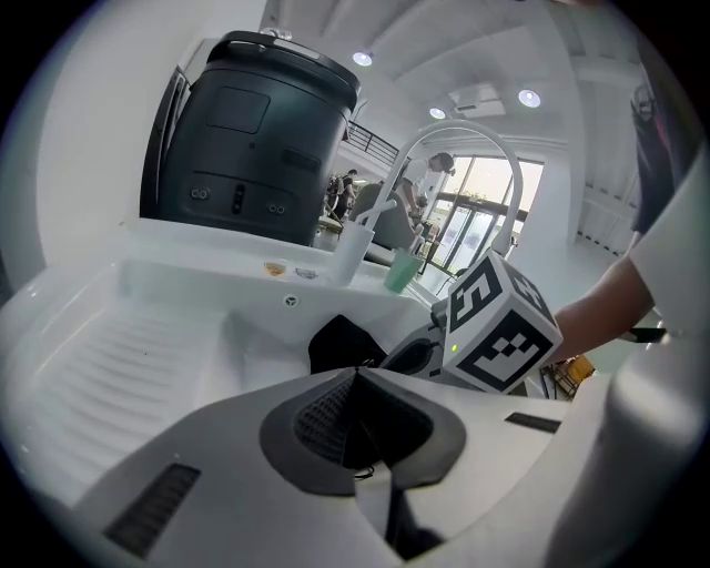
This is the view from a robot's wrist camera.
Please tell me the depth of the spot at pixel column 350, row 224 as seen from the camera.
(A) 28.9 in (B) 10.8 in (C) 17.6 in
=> B
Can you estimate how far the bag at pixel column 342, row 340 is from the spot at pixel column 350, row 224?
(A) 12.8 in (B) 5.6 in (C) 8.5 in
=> C
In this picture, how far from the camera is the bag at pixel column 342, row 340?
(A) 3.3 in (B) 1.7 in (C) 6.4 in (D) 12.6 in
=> D
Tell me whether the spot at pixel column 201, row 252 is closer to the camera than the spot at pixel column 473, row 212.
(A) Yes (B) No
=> A
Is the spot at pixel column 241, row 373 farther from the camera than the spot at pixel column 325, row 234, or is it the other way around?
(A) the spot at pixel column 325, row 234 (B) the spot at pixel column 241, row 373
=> A
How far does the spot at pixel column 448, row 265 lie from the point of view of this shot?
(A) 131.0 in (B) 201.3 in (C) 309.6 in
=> B
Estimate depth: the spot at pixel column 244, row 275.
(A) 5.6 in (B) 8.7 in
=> B
